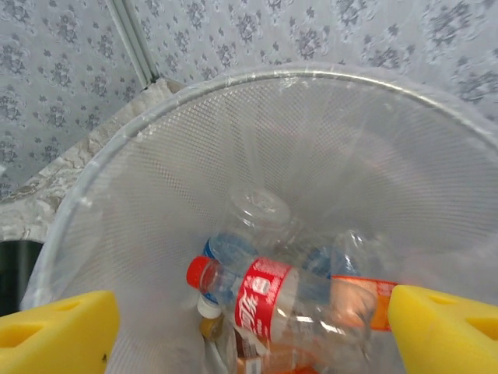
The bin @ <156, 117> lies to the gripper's left.
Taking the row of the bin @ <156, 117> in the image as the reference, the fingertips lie below it.
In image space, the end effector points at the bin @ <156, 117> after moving up.
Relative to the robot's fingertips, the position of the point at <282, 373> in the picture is lower.
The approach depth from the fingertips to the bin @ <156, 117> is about 14.3 cm.
